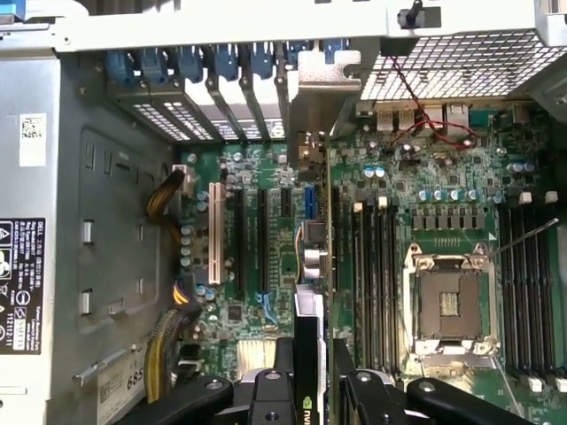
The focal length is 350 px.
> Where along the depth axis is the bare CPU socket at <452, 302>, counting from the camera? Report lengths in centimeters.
29.2 centimeters, roughly.
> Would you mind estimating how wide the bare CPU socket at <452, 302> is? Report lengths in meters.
Around 0.049 meters across.
